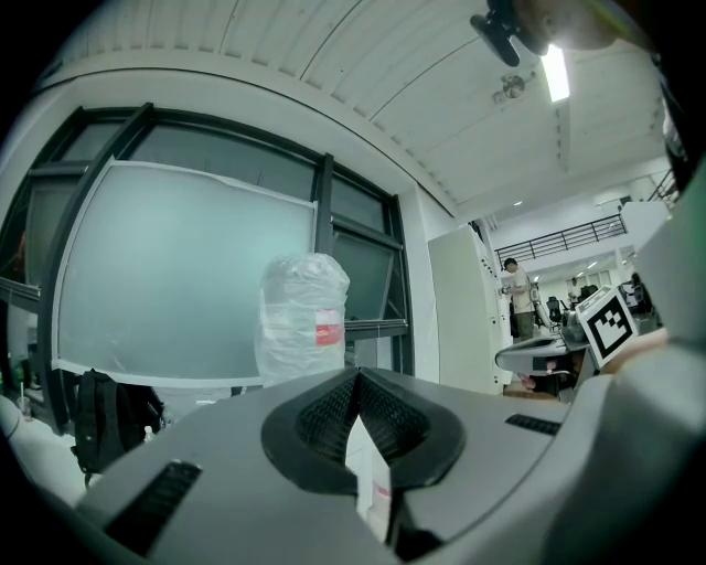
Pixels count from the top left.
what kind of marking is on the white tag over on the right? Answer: a black and white square marker pattern
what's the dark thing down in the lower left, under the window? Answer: it's a black backpack.
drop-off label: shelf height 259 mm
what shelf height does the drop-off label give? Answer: the label gives a shelf height of 259 mm.
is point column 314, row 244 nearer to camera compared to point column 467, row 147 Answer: yes
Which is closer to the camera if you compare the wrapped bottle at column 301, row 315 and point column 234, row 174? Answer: The wrapped bottle at column 301, row 315 sits closer.
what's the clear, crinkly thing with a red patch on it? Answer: it looks like a big water bottle wrapped in plastic.
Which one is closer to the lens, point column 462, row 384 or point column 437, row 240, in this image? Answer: Point column 462, row 384 is closest.
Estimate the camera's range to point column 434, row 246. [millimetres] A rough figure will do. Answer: Somewhere near 1438 mm.
